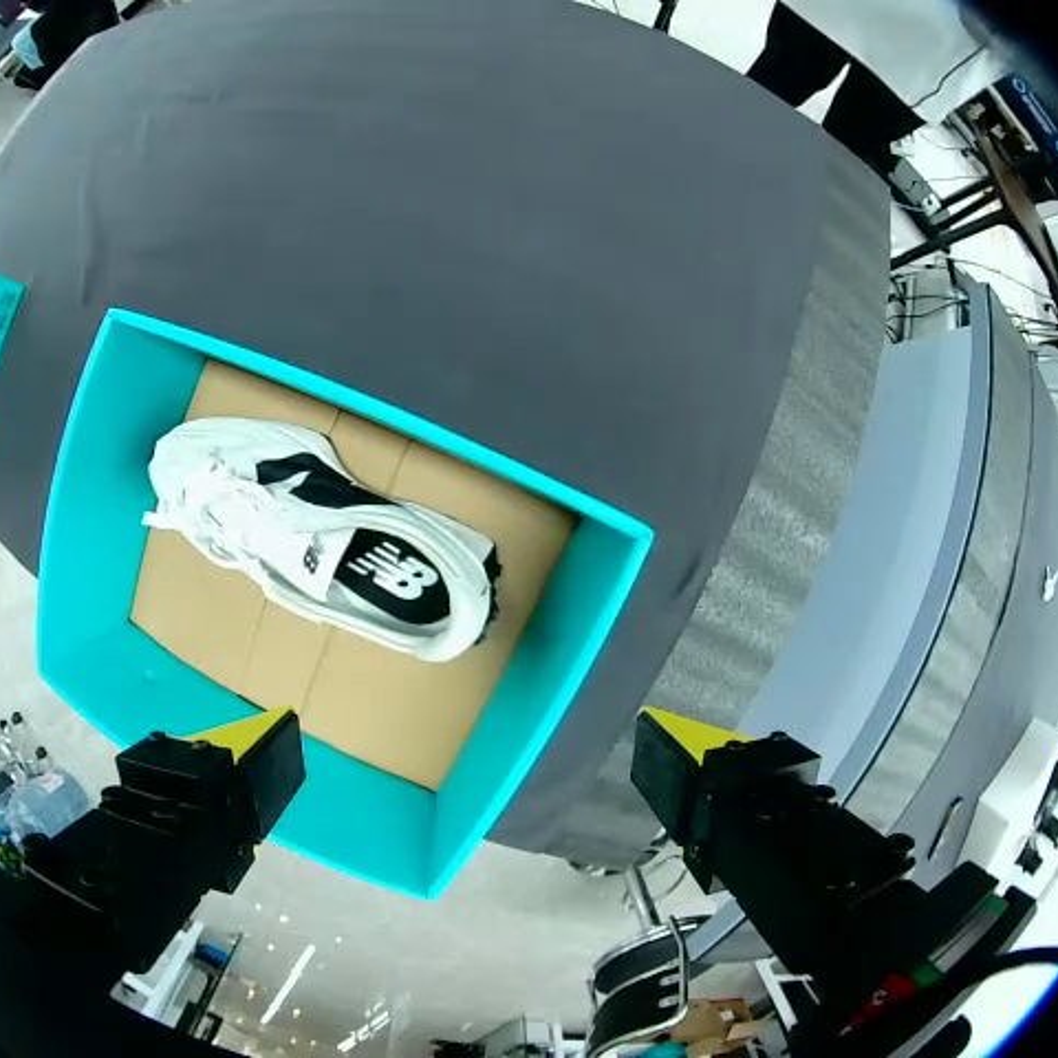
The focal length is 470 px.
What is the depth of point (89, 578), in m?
0.30
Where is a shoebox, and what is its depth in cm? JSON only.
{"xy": [157, 640], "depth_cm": 38.2}
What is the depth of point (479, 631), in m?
0.26
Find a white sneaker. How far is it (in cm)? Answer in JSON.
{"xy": [261, 494], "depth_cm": 26.7}
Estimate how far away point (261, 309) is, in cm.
34.5
